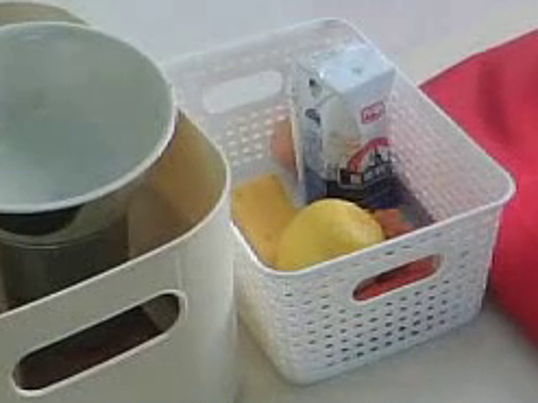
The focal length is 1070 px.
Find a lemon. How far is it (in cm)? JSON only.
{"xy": [334, 227], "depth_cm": 58.3}
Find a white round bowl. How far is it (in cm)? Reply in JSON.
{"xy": [25, 118], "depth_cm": 54.6}
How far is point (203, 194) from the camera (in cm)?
51.2
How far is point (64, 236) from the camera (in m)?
0.497
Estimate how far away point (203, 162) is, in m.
0.502
